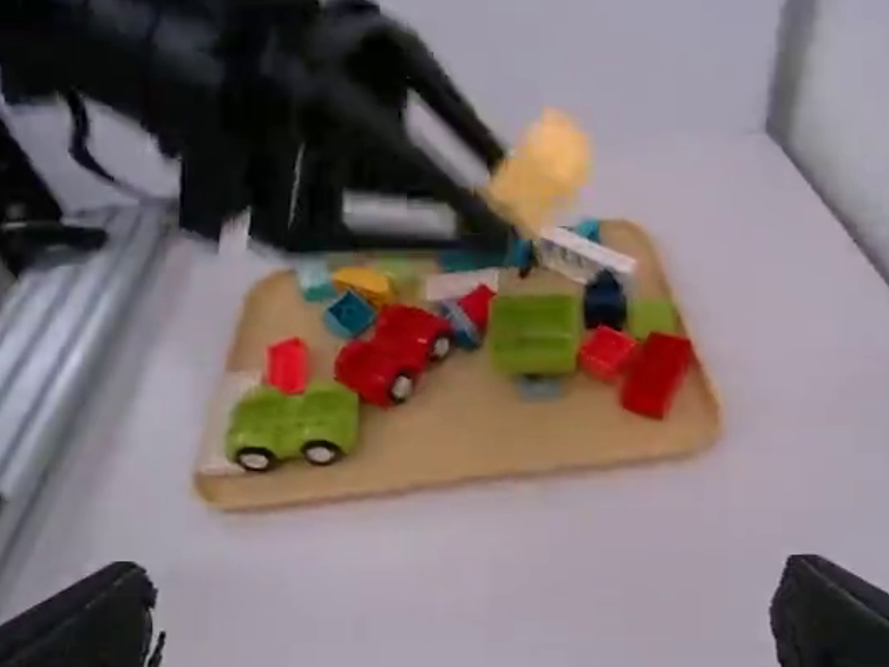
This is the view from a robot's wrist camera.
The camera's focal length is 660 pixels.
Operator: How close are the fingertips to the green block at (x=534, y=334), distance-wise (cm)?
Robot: approx. 40 cm
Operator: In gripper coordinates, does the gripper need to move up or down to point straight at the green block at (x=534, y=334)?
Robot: down
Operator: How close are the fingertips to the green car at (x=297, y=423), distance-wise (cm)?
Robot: approx. 41 cm
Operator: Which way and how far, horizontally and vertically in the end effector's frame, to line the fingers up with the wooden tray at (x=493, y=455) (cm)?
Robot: right: 2 cm, down: 19 cm
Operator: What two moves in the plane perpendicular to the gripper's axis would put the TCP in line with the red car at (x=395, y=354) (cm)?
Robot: left: 5 cm, down: 15 cm
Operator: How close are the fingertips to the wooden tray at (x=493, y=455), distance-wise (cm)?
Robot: approx. 37 cm
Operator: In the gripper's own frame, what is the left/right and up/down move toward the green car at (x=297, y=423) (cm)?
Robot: left: 12 cm, down: 18 cm
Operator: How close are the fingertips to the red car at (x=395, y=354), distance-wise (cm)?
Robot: approx. 42 cm
